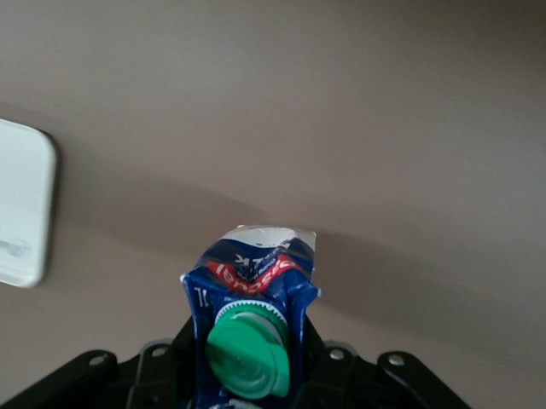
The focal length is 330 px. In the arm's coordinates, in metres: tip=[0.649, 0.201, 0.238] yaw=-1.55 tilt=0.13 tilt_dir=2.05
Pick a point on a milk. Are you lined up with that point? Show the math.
Milk: at (256, 273)
Where the gripper would land: (253, 325)
Gap right in the image ~ 0.005 m
Gap up in the image ~ 0.034 m
Image right, in the arm's axes = (cos(yaw), sin(yaw)) = (cos(-1.55), sin(-1.55)) = (0.021, -1.000)
Image up, in the arm's axes = (-sin(yaw), cos(yaw)) = (1.000, 0.021)
Move = gap right * image right + gap up * image up = 0.005 * (0.021, -1.000) + 0.034 * (1.000, 0.021) = (0.034, -0.004) m
Target = tip + move = (0.649, 0.201) + (0.034, -0.004) = (0.683, 0.197) m
Distance to move = sqrt(0.034**2 + (-0.004)**2) = 0.034 m
Lined up (within 0.02 m)? 0.034 >= 0.02, so no
